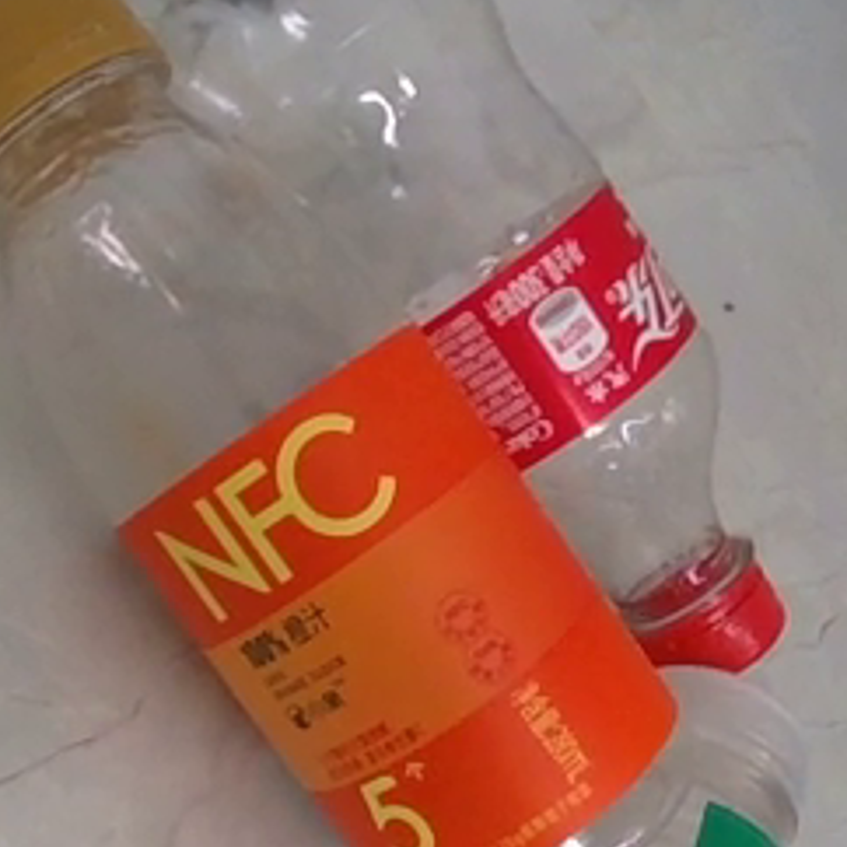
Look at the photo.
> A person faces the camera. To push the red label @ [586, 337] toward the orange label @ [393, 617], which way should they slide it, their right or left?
right
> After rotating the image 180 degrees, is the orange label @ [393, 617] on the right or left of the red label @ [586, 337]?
right
